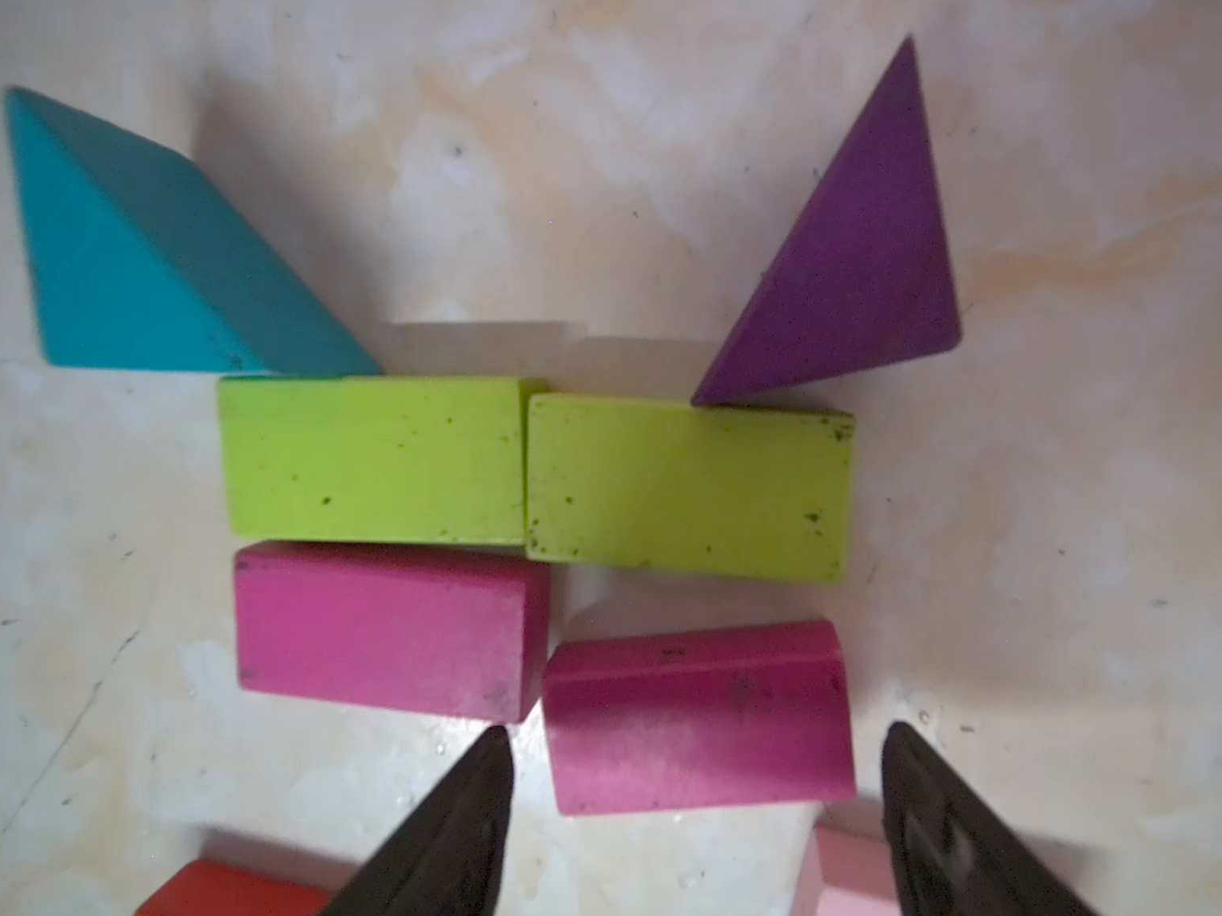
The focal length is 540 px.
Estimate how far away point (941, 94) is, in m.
0.102
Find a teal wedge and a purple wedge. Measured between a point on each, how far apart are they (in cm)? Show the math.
Teal wedge: at (145, 260), depth: about 8.5 cm
Purple wedge: at (857, 250), depth: about 7.8 cm
Difference across the image: about 11.1 cm
Depth difference = 8.5 - 7.8 = 0.7 cm
Total distance = sqrt(difference across the image^2 + depth difference^2) = sqrt(11.1^2 + 0.7^2) = 11.1 cm
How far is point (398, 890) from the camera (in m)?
0.064
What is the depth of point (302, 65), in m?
0.108
